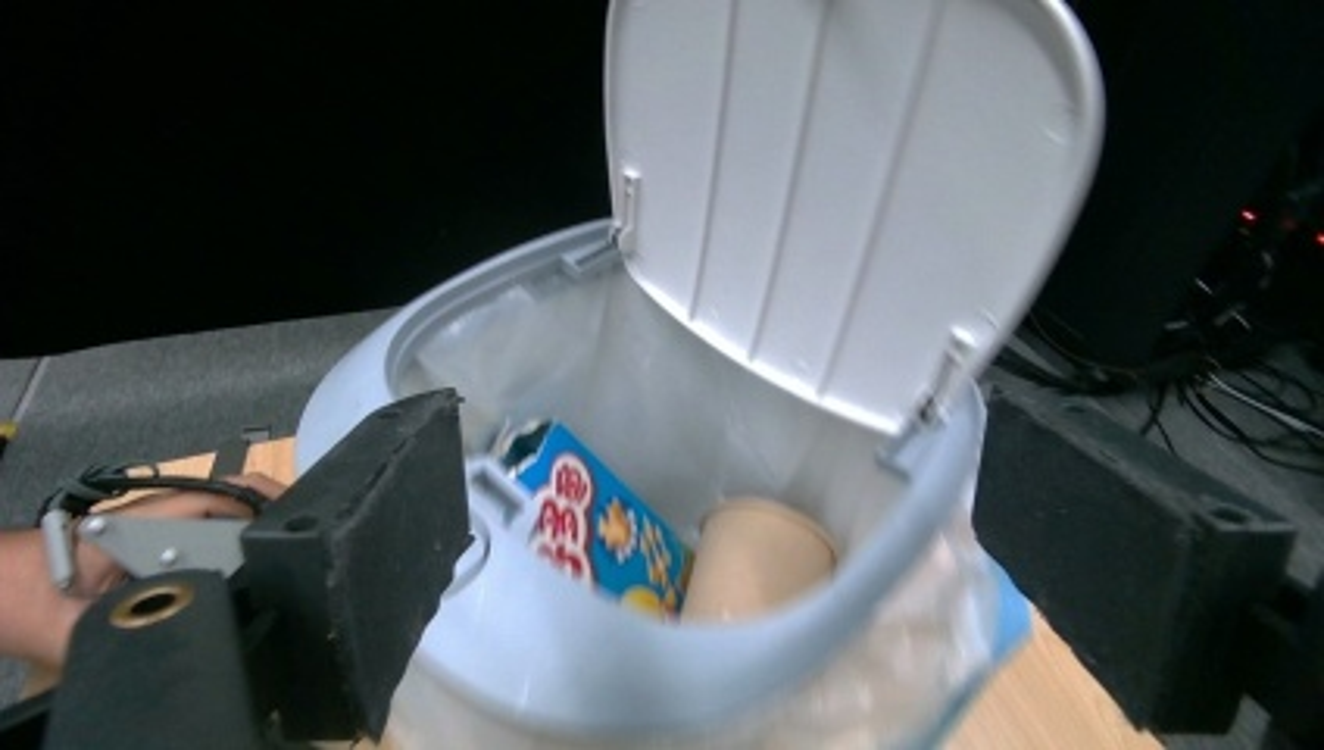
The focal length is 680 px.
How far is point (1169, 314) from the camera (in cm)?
141.9
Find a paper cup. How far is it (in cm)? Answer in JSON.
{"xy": [766, 554], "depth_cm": 31.0}
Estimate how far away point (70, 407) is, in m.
1.505
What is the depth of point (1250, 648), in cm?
6.1
